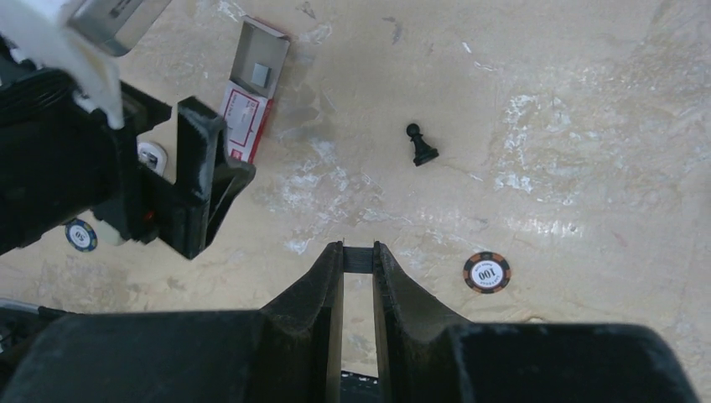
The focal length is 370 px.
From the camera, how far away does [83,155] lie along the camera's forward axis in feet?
0.536

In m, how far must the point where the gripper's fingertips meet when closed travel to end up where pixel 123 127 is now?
0.118

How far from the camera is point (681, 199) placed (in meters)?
0.269

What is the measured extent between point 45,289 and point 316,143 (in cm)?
41.4

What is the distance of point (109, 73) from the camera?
14.3 centimetres

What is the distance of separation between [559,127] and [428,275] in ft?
0.534

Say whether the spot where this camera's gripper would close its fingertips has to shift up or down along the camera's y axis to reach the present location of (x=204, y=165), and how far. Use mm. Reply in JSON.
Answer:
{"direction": "up", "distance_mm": 46}

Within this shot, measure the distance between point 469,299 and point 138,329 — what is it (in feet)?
1.081

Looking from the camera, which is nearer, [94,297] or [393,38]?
[393,38]

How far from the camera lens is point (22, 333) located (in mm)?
467

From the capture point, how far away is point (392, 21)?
0.272m

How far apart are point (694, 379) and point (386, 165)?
32.3 centimetres

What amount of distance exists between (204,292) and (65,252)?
18.4 cm

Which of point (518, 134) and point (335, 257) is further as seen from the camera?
point (518, 134)

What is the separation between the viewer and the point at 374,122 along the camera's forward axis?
300 mm

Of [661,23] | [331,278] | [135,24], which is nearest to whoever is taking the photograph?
[331,278]

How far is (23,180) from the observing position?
0.145 meters

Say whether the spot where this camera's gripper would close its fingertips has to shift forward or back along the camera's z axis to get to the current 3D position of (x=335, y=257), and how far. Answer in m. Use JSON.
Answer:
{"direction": "back", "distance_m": 0.025}

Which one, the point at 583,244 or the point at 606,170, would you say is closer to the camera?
the point at 606,170

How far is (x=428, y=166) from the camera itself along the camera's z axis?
0.301 m

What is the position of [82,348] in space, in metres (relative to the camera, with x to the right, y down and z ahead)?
(-0.025, 0.013, 0.032)

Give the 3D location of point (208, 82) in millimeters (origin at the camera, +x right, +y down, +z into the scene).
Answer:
(-136, -109, 319)

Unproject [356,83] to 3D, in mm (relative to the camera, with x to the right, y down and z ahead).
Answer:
(-4, -99, 293)

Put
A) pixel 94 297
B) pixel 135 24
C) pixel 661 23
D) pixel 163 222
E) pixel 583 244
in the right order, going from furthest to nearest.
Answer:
pixel 94 297 > pixel 583 244 > pixel 661 23 > pixel 163 222 > pixel 135 24

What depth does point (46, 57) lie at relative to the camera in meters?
0.146

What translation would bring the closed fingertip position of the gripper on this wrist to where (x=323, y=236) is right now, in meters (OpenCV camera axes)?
(-0.035, 0.002, 0.195)

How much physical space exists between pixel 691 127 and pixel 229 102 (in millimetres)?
351
